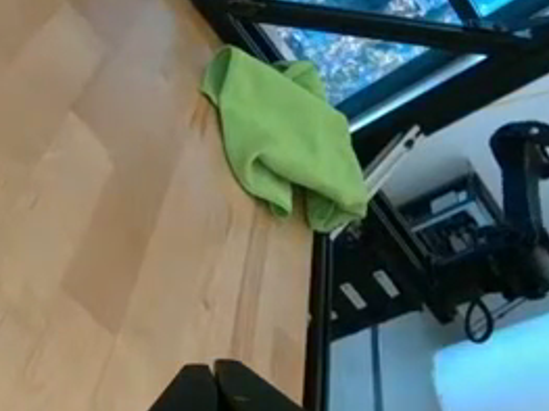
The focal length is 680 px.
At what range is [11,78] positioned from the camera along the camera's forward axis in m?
0.420

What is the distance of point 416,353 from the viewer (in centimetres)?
395.7

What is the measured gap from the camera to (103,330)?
0.387m

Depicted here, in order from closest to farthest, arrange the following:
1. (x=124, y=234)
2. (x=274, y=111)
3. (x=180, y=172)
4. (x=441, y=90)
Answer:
(x=124, y=234) → (x=180, y=172) → (x=274, y=111) → (x=441, y=90)

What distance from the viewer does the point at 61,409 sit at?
0.331 metres

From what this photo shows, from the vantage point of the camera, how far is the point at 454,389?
383.1cm

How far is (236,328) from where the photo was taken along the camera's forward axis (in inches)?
20.61

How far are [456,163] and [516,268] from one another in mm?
3103

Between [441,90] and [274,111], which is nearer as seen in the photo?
[274,111]

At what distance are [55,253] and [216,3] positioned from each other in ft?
1.473

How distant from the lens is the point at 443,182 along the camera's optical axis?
4.264m

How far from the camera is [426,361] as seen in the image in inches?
159.12

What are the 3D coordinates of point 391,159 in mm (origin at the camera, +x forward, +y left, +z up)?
(823, -127, 50)

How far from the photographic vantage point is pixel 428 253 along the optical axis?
98.9 centimetres

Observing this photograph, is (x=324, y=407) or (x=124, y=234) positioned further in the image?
(x=324, y=407)

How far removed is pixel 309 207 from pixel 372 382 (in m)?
2.715

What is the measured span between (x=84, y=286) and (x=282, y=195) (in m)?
0.322

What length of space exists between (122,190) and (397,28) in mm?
416

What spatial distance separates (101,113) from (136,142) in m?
0.039

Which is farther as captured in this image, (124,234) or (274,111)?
(274,111)

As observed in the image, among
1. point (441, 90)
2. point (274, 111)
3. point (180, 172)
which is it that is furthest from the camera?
point (441, 90)

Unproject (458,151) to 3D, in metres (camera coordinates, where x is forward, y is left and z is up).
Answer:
(3.894, -0.939, 0.273)

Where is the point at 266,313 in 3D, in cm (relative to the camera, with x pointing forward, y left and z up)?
(57.6, 0.8, -9.2)
